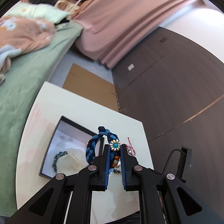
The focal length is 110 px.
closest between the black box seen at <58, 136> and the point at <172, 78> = black box seen at <58, 136>
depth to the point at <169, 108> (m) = 0.736
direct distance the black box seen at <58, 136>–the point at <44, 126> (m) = 0.040
